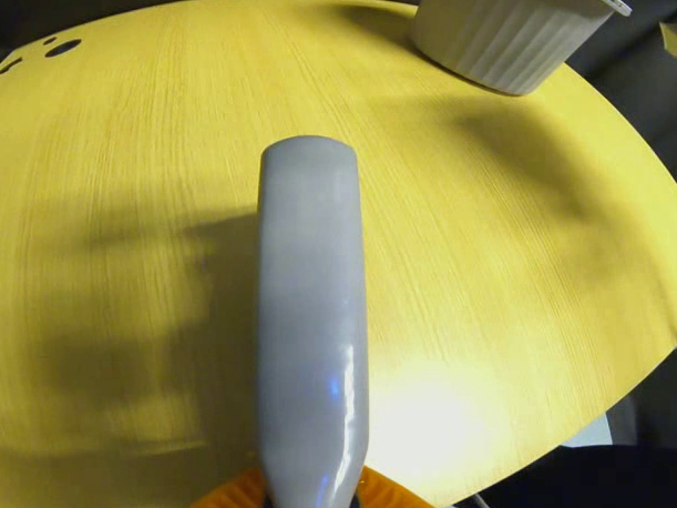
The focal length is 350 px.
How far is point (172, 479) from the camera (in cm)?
14.5
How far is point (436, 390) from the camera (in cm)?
17.1
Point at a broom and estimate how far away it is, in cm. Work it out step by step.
Location: (311, 322)
Endpoints: (257, 417), (368, 417)
Size in pixels = 368 - 257 = 111 px
Actual size ≈ 3.5 cm
Depth = focal length * actual size / size in pixels = 350 * 3.5 / 111 = 11.0 cm
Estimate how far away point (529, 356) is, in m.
0.184
